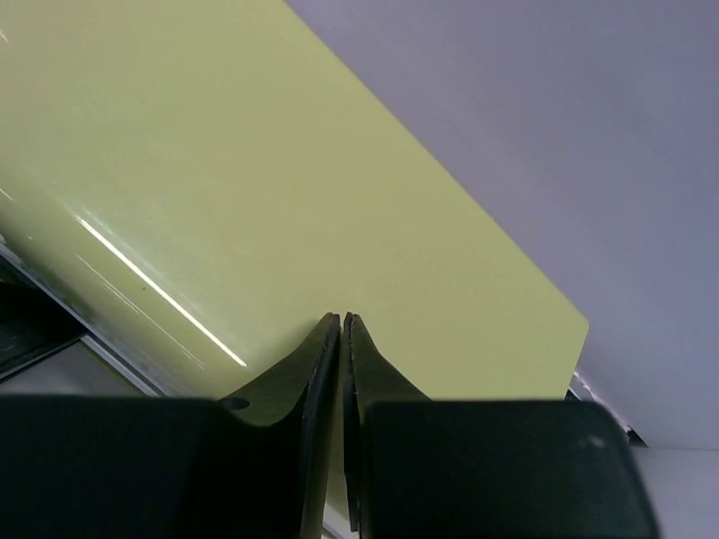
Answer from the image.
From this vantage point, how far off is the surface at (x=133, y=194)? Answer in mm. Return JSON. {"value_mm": 134}
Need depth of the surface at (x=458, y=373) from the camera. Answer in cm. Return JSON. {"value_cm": 16.8}
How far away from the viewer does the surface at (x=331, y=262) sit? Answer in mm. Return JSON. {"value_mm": 157}
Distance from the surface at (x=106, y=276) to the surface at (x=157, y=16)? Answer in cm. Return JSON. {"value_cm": 9.6}
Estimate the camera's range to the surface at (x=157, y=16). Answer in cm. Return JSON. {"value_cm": 15.4}
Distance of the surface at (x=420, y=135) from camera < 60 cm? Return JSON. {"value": true}
